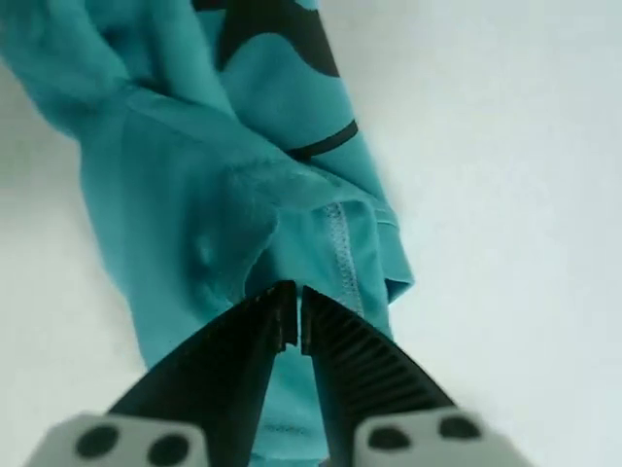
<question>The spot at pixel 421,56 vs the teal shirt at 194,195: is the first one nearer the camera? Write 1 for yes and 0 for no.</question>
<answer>0</answer>
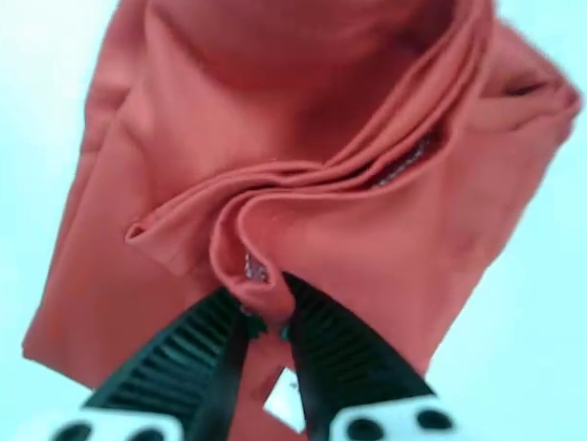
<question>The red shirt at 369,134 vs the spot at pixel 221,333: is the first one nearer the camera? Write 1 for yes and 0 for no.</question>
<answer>0</answer>
